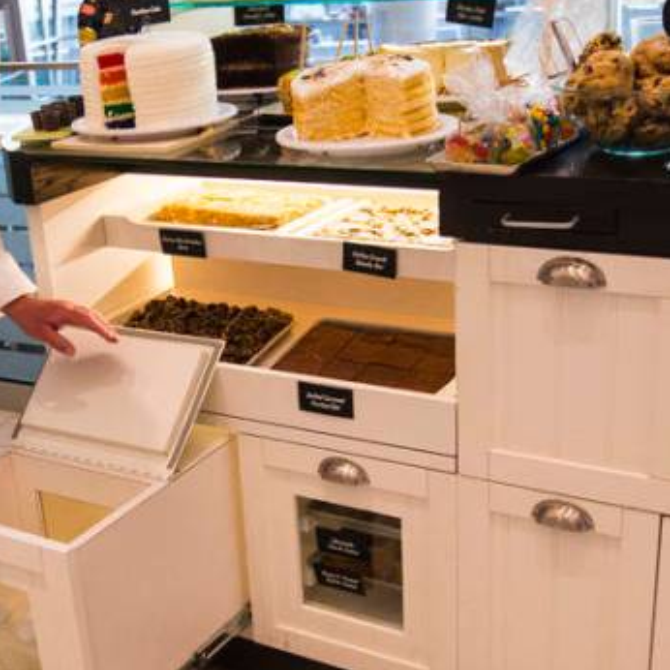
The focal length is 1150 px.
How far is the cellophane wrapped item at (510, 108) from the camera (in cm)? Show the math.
Edges: (448, 135), (577, 135)
True size ≈ 19.6 cm
Size in the image = 577 − 448 = 129 px
Distance = focal length × true size ÷ size in the image = 1150 × 19.6 ÷ 129 = 174.7 cm
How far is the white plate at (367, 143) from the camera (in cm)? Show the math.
Edges: (275, 141), (455, 130)
True size ≈ 30.6 cm
Size in the image = √((455 − 275)² + (141 − 130)²) = 180 px
Distance = focal length × true size ÷ size in the image = 1150 × 30.6 ÷ 180 = 195.5 cm
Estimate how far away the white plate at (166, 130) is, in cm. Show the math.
Edges: (71, 134), (236, 117)
True size ≈ 31.7 cm
Size in the image = √((236 − 71)² + (134 − 117)²) = 166 px
Distance = focal length × true size ÷ size in the image = 1150 × 31.7 ÷ 166 = 219.6 cm
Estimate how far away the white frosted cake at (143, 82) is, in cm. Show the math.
Edges: (80, 81), (216, 81)
True size ≈ 25.8 cm
Size in the image = 216 − 80 = 136 px
Distance = focal length × true size ÷ size in the image = 1150 × 25.8 ÷ 136 = 218.2 cm
